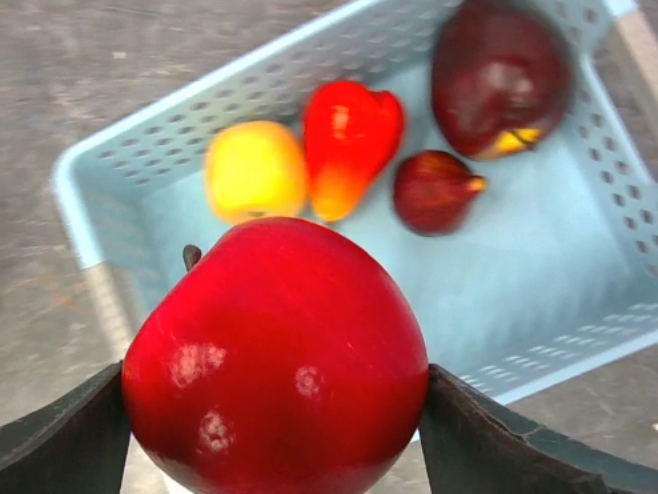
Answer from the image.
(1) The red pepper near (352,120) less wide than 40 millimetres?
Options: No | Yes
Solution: No
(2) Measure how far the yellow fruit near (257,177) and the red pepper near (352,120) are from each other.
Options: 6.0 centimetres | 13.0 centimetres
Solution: 6.0 centimetres
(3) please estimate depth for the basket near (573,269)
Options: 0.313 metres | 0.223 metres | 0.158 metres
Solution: 0.313 metres
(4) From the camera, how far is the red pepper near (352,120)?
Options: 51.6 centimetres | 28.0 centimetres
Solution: 28.0 centimetres
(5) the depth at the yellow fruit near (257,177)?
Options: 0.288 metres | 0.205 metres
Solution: 0.288 metres
